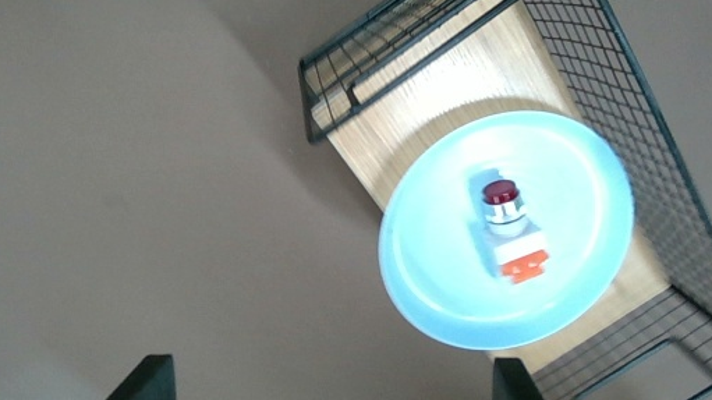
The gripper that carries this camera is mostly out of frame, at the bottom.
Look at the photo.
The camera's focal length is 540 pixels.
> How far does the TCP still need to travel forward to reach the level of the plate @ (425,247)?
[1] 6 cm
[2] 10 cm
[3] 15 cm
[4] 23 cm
4
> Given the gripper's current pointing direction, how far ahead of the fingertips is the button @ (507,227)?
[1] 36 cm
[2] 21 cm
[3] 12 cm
2
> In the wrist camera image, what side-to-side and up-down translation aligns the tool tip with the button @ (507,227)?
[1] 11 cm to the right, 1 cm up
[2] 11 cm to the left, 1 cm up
1
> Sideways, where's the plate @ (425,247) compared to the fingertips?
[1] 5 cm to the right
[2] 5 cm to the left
1
